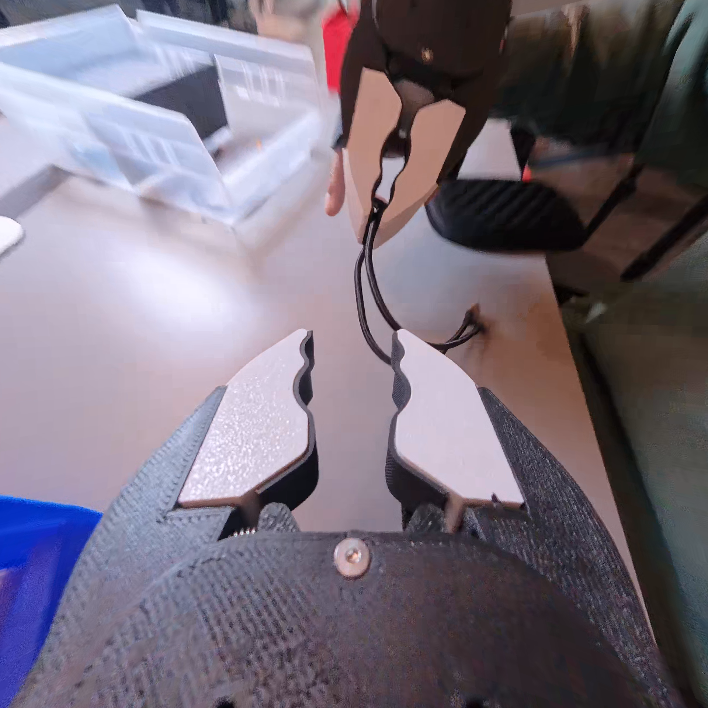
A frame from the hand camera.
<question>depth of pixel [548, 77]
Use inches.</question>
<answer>9.8</answer>
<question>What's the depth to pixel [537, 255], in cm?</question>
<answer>33.5</answer>
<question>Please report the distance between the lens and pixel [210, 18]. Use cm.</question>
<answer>316.6</answer>
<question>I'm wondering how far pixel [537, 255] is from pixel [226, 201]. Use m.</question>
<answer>0.342</answer>
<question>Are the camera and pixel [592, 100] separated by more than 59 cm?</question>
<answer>No.</answer>
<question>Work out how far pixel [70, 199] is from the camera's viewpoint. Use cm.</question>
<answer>33.8</answer>
